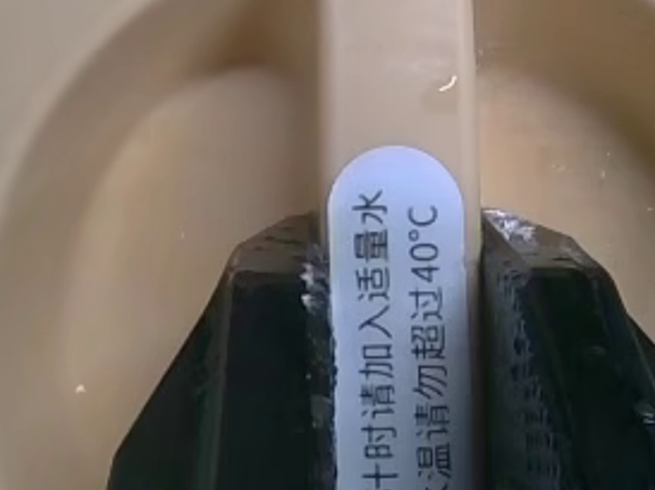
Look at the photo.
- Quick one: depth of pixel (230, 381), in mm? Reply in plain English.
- Pixel (230, 381) lies at roughly 70 mm from the camera.
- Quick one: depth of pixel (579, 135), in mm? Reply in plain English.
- Pixel (579, 135) lies at roughly 117 mm from the camera.
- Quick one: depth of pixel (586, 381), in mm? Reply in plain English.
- Pixel (586, 381) lies at roughly 71 mm from the camera.
